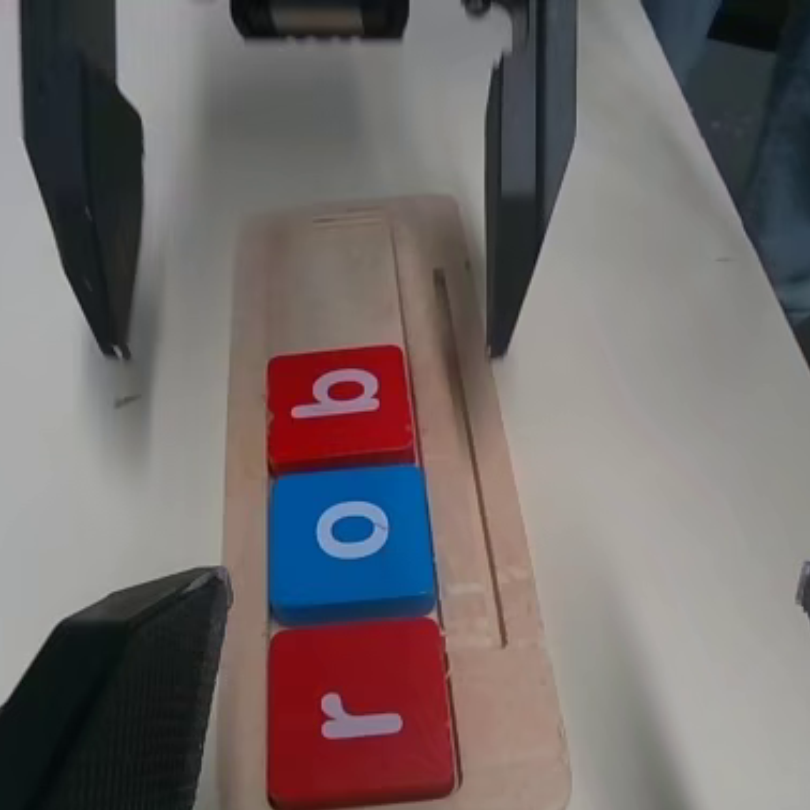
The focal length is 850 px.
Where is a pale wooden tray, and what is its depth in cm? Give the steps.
Position in the image: (504, 641)
Edge pixels: (226, 542), (520, 506)
Apparent span = sqrt((520 - 226)**2 + (542 - 506)**2) = 296 px
Physical span ~ 5.6 cm
Distance from the camera = focal length * physical span / apparent span = 850 * 5.6 / 296 = 16.1 cm
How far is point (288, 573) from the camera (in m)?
0.148
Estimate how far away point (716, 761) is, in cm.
13.8
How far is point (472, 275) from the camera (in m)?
0.202
